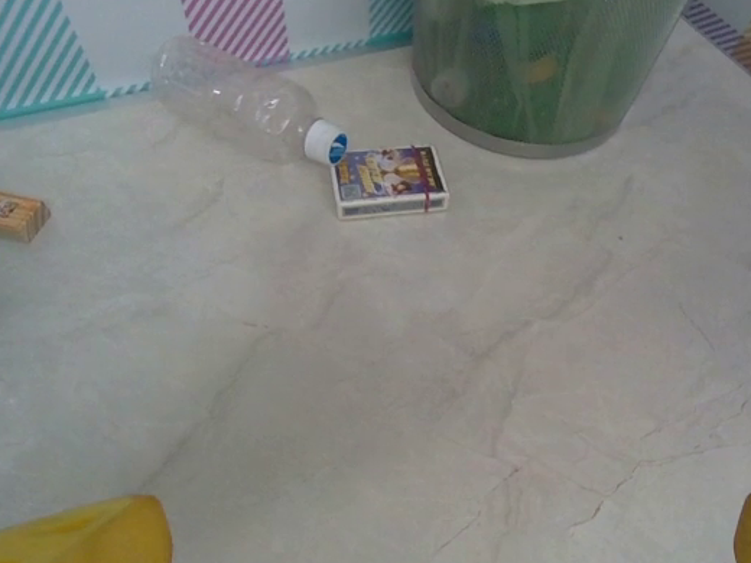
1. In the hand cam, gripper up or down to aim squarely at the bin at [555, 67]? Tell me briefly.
Shift up, then it points at the bin at [555, 67].
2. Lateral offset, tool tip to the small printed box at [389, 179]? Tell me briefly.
0.045 m to the left to line up with the small printed box at [389, 179].
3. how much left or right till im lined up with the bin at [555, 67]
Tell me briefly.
0.082 m to the right to line up with the bin at [555, 67].
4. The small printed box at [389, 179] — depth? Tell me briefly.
Depth: 0.448 m.
